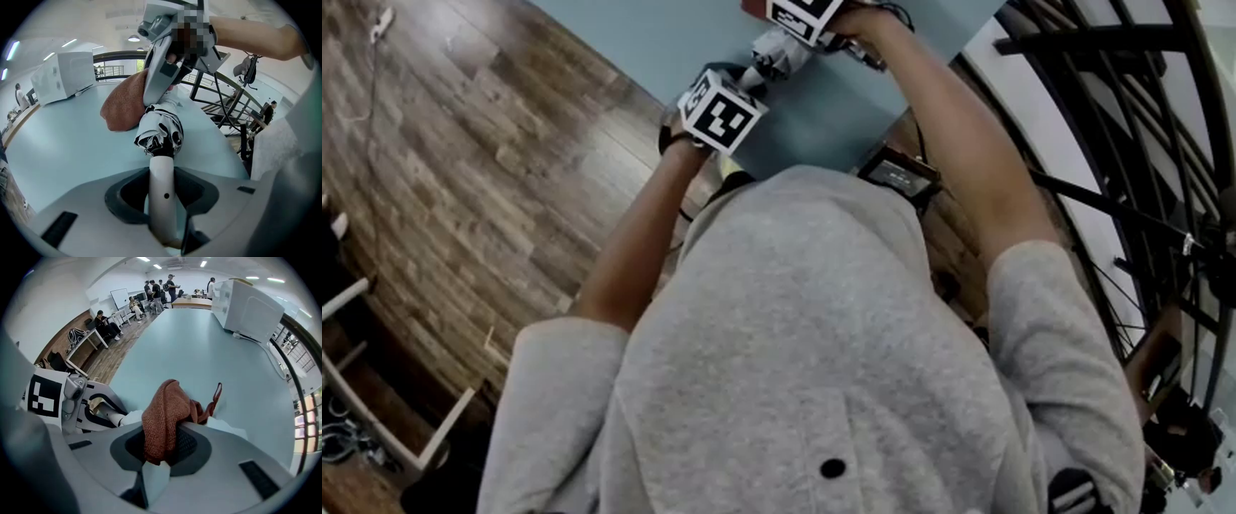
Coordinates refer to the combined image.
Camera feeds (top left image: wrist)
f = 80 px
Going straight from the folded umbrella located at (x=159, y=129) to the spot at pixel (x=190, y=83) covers 879 mm.
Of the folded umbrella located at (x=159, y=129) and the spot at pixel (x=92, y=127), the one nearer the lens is the folded umbrella located at (x=159, y=129).
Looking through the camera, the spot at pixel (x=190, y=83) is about 728 mm away.
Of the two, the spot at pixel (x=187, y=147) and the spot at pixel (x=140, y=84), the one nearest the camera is the spot at pixel (x=140, y=84).
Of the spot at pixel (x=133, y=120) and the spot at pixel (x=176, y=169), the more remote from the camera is the spot at pixel (x=133, y=120).
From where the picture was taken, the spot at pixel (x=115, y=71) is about 3999 mm away.
